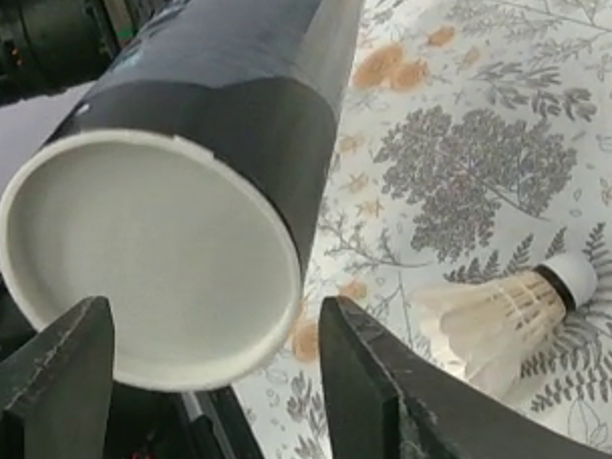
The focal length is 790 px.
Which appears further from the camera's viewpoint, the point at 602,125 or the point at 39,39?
the point at 602,125

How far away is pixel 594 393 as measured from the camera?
0.370m

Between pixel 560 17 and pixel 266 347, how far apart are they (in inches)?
17.07

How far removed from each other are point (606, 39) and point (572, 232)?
0.140 meters

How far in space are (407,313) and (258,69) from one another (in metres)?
0.303

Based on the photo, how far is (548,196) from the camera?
0.451 m

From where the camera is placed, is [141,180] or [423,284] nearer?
[141,180]

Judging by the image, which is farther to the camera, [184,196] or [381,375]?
[184,196]

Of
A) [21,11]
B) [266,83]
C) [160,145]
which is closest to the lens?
[160,145]

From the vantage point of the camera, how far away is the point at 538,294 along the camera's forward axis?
1.254ft

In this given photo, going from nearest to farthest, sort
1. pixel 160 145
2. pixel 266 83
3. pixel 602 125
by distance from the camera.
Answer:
pixel 160 145
pixel 266 83
pixel 602 125

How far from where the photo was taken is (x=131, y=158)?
0.499 feet

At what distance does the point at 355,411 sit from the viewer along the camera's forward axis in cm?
11.0

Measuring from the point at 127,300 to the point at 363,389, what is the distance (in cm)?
8.1

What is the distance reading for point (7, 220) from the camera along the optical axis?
0.510 ft

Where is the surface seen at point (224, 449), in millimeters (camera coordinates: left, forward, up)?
(51, 488, -136)

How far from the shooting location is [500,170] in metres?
0.485

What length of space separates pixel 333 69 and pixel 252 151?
0.073m

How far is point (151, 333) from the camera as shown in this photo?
0.171m

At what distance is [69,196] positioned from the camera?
0.518ft

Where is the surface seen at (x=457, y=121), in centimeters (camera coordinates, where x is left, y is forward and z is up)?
(-9.9, 53.2, 7.1)

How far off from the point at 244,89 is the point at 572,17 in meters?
0.412

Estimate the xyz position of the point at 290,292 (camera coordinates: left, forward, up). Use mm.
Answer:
(3, 161, -13)
